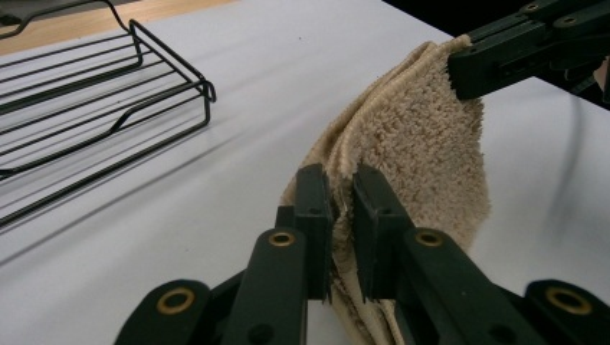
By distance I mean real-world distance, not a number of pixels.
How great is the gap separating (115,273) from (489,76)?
0.727ft

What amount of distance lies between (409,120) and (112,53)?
31.1cm

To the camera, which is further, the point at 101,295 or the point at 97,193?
the point at 97,193

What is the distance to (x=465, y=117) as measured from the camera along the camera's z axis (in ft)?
0.468

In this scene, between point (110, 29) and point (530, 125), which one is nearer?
point (530, 125)

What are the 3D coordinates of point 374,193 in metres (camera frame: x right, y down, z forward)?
(0.017, 0.005, 0.075)

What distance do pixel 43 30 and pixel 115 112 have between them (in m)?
0.193

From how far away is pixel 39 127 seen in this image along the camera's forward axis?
0.236m

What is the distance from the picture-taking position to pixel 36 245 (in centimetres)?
18.2

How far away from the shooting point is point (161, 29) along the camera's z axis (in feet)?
1.147

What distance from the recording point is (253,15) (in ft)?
1.311

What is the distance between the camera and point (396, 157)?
0.375ft

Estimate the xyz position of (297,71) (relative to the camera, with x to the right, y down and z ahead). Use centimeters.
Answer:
(-0.9, -10.9, 33.4)

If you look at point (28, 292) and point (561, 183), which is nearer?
point (28, 292)

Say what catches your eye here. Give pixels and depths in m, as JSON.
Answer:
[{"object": "rack", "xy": [88, 86], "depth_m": 0.272}, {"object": "towel", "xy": [423, 137], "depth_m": 0.124}]

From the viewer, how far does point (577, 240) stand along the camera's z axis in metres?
0.237

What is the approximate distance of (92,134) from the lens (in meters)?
0.240

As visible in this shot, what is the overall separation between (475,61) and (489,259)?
0.146 m
